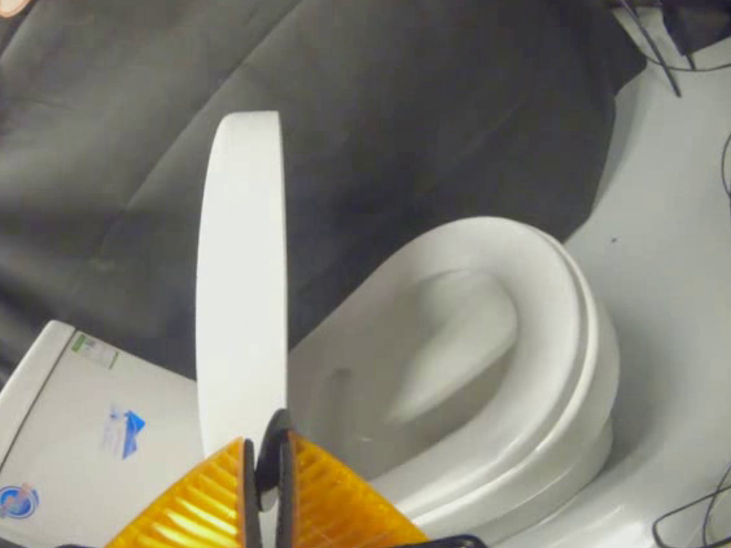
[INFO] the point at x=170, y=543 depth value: 7.4 centimeters
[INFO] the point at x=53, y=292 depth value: 65.9 centimeters
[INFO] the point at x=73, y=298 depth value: 68.1 centimeters
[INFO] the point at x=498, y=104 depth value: 66.7 centimeters
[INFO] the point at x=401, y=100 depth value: 63.0 centimeters
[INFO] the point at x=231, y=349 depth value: 14.4 centimeters
